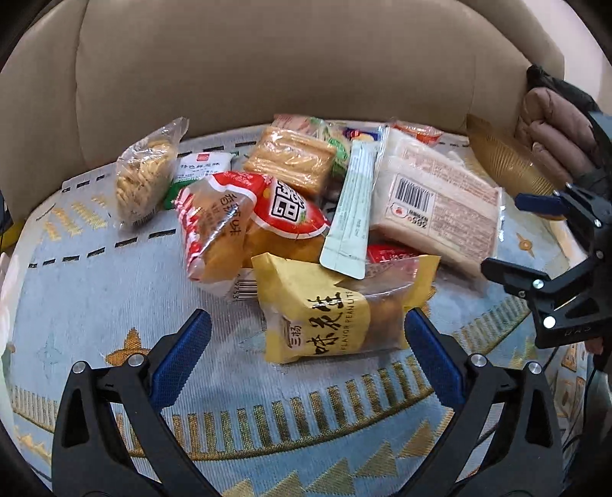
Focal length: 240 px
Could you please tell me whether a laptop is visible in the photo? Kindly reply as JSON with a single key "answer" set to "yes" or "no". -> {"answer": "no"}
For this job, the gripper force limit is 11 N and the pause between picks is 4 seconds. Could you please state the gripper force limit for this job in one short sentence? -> The gripper force limit is 11 N.
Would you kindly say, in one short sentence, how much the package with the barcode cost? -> I'm sorry, but the photo can't tell me its price.
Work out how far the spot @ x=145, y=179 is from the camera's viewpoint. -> 6.5 in
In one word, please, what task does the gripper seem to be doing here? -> Picking
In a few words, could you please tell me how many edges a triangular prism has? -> It has nine edges.
